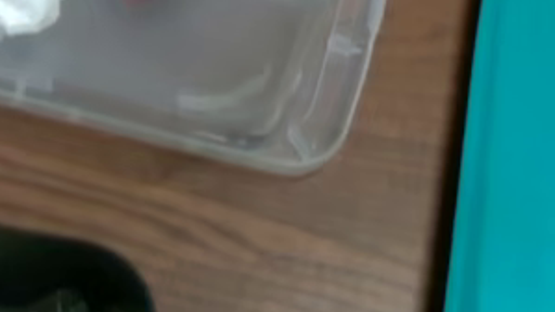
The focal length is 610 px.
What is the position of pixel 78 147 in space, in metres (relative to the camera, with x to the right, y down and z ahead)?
(-0.068, -0.003, 0.228)

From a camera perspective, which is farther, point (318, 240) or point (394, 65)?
point (394, 65)

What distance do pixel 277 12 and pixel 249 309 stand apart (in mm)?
127

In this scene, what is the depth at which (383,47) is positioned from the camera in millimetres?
269

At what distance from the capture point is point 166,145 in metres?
0.231

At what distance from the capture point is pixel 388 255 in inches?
8.72

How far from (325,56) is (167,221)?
0.308 feet

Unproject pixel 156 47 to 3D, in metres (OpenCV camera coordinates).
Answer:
(-0.046, -0.043, 0.247)

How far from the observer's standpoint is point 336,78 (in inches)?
9.88

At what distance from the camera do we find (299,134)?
9.32 inches

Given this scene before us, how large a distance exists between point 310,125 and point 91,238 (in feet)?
0.284

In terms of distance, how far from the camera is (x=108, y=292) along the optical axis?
178mm

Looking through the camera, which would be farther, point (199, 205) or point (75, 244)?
point (199, 205)

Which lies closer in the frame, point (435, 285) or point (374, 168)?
point (435, 285)

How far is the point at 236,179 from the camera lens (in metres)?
0.230

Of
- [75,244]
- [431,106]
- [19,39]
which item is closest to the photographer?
[75,244]

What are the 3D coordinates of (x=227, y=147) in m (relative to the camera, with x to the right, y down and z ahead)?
(-0.017, -0.003, 0.231)

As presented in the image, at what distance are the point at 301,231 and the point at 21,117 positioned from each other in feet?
0.350

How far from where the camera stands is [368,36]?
10.31 inches

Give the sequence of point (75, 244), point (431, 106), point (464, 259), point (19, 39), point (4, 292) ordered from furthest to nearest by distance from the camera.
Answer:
point (431, 106) > point (19, 39) > point (464, 259) > point (4, 292) > point (75, 244)

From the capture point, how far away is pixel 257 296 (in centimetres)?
21.0

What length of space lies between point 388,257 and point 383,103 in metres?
0.069

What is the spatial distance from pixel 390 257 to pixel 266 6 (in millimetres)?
121
